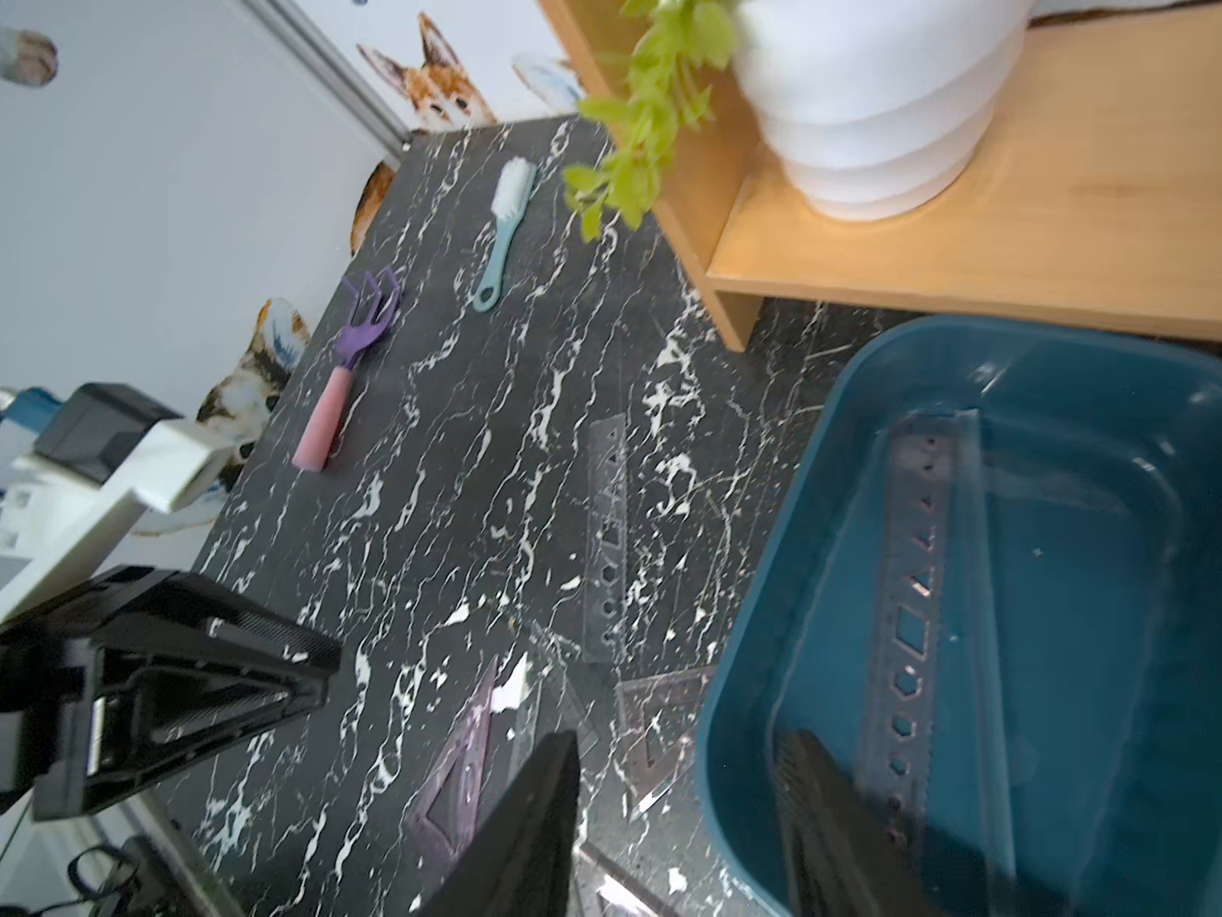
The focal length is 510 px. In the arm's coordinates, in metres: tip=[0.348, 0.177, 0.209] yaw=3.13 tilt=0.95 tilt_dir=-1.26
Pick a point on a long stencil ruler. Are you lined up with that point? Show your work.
Long stencil ruler: pixel (913, 605)
Spot straight below the gripper: (836, 727)
Offset right in the picture ≈ 0.044 m
Offset up in the picture ≈ 0.054 m
Picture right, in the arm's axes = (cos(yaw), sin(yaw)) = (cos(3.13), sin(3.13)) = (-1.000, 0.012)
Picture up, in the arm's axes = (-sin(yaw), cos(yaw)) = (-0.012, -1.000)
Move = offset right × picture right + offset up × picture up = 0.044 × (-1.000, 0.012) + 0.054 × (-0.012, -1.000) = (-0.045, -0.053) m
Goal = tip + move = (0.348, 0.177) + (-0.045, -0.053) = (0.303, 0.124) m
Length of the move = √((-0.045)² + (-0.053)²) = 0.070 m
Lined up (within 0.02 m)? 0.070 ≥ 0.02, so no
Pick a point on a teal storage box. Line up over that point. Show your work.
Teal storage box: pixel (1158, 605)
Spot straight below the gripper: (836, 727)
Offset right in the picture ≈ 0.140 m
Offset up in the picture ≈ 0.048 m
Picture right, in the arm's axes = (cos(yaw), sin(yaw)) = (cos(3.13), sin(3.13)) = (-1.000, 0.012)
Picture up, in the arm's axes = (-sin(yaw), cos(yaw)) = (-0.012, -1.000)
Move = offset right × picture right + offset up × picture up = 0.140 × (-1.000, 0.012) + 0.048 × (-0.012, -1.000) = (-0.141, -0.046) m
Goal = tip + move = (0.348, 0.177) + (-0.141, -0.046) = (0.207, 0.131) m
Length of the move = √((-0.141)² + (-0.046)²) = 0.148 m
Lined up before moving (within 0.02 m)? 0.148 ≥ 0.02, so no
